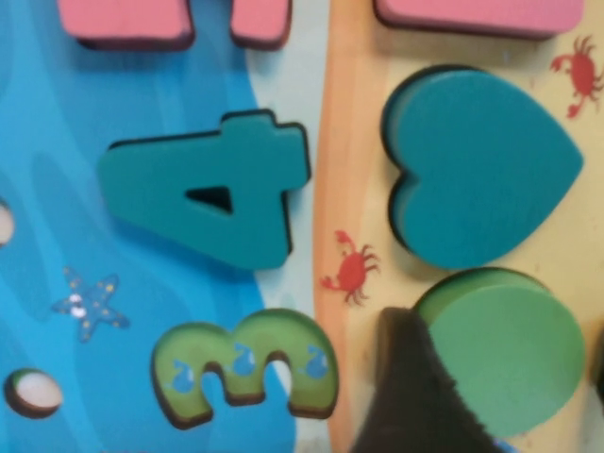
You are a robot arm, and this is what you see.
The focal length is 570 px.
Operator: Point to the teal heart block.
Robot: 486,165
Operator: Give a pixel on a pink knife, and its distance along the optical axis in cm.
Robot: This photo doesn't show any pink knife.
